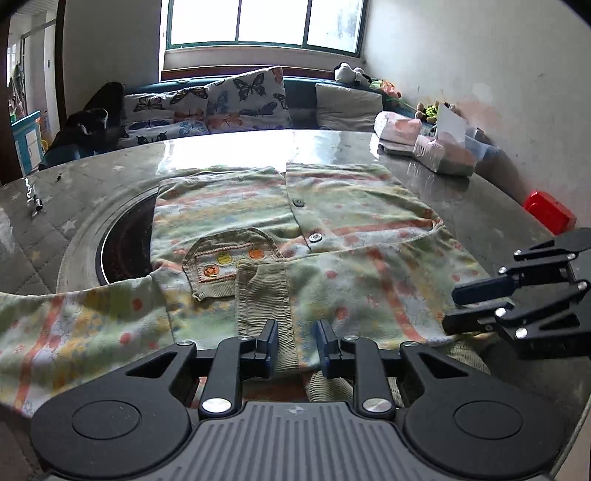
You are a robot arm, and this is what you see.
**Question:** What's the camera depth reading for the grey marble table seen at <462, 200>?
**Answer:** 38.7 centimetres

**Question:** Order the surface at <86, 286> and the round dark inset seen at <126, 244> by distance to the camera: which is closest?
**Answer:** the surface at <86, 286>

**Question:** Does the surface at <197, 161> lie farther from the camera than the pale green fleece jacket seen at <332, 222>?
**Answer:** yep

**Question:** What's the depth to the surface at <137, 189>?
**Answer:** 31.2 centimetres

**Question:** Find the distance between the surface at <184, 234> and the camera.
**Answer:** 24.9 centimetres

